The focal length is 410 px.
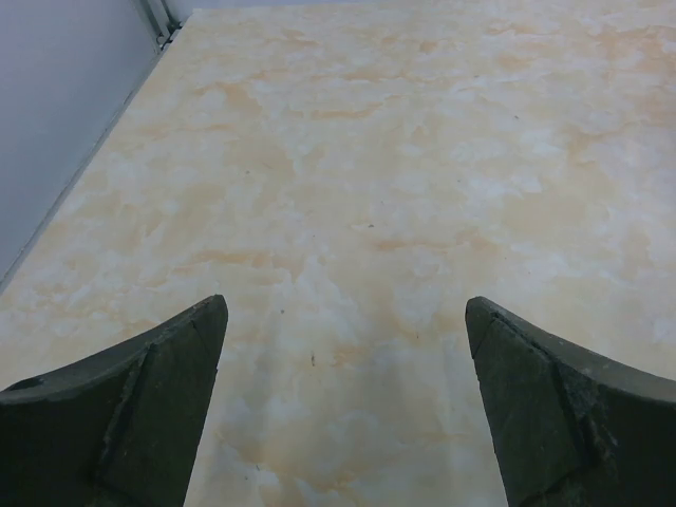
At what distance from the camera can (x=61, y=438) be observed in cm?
6.5

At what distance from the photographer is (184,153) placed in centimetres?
31.9

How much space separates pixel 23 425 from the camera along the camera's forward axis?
0.058 m

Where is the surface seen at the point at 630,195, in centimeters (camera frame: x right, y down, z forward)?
(17.6, -3.6, 25.0)

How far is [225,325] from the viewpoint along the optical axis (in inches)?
6.01

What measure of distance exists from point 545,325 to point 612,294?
0.042 metres

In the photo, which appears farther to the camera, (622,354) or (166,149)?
(166,149)

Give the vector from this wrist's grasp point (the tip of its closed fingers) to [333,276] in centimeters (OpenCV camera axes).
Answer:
(-0.7, -0.6, 9.3)

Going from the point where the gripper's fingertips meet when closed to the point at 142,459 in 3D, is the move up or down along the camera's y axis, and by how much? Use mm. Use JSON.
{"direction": "down", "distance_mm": 26}

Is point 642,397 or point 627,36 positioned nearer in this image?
point 642,397

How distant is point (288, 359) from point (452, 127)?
203 mm

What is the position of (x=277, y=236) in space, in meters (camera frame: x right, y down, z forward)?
(-0.042, -0.012, 0.263)

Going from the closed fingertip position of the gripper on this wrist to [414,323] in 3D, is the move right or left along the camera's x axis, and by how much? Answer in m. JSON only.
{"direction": "right", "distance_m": 0.037}

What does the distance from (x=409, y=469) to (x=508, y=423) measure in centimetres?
8.8

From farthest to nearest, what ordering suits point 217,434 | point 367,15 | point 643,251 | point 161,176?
point 367,15 > point 161,176 > point 643,251 > point 217,434

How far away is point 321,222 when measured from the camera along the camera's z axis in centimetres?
26.5

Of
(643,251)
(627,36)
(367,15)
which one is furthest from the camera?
(367,15)

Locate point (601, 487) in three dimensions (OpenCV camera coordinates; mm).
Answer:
(46, 41, 72)

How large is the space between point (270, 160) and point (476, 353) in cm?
22.0

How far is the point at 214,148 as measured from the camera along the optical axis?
319 millimetres

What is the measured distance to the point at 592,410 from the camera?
0.238 ft

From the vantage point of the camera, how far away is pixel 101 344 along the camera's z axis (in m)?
0.233

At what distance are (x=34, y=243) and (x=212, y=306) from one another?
23.0 cm

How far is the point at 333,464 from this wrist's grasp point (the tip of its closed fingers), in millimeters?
84

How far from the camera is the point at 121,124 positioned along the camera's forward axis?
1.150 feet

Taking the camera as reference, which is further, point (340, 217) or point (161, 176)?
point (161, 176)

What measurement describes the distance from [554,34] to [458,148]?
0.170m
